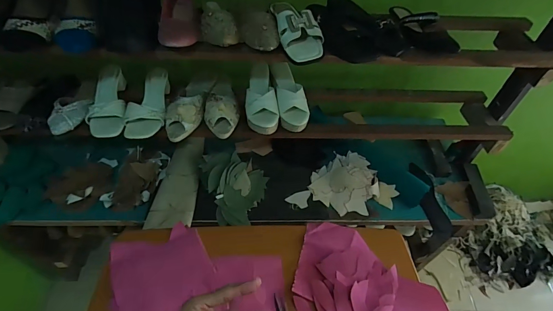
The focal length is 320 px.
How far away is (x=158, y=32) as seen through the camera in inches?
24.49

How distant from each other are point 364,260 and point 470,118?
594 mm

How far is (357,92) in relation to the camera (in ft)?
3.309

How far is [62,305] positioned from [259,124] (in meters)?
1.122

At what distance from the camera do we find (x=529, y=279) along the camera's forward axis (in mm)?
1394

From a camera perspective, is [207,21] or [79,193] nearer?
[207,21]

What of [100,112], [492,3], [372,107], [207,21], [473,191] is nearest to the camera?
[207,21]

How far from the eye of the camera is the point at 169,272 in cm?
72.4

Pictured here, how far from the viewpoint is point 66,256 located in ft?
4.020

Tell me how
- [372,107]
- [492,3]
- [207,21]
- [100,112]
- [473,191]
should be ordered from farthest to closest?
[372,107] → [473,191] → [492,3] → [100,112] → [207,21]

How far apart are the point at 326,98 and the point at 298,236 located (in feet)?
1.463

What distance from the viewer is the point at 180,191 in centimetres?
91.0

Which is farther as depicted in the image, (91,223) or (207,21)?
(91,223)

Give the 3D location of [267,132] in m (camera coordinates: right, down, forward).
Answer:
(-0.022, -0.056, 0.787)

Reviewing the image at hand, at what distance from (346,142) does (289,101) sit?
44.0 cm

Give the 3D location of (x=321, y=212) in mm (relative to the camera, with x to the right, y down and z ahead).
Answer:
(135, 172, 954)

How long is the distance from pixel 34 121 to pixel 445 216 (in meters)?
1.151

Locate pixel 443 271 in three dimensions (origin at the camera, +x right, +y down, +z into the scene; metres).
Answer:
(0.752, 0.522, 1.432)

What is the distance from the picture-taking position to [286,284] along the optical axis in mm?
719

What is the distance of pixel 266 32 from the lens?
24.72 inches

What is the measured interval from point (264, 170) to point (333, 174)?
0.219 metres

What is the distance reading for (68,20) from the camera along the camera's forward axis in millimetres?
590
